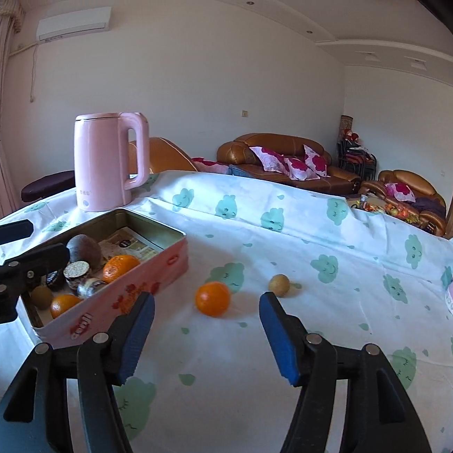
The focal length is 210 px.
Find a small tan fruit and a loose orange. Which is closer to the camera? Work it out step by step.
Small tan fruit: pixel (279, 285), depth ~ 22.2 cm
Loose orange: pixel (213, 299), depth ~ 19.6 cm
Comparison: 19.6 < 22.2
Closer: loose orange
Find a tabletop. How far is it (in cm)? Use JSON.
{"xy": [238, 360], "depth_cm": 16.3}
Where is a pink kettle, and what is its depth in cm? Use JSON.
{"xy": [109, 164], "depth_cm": 39.5}
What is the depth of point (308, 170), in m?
2.271
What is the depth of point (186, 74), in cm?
186.9
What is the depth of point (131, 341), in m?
0.078
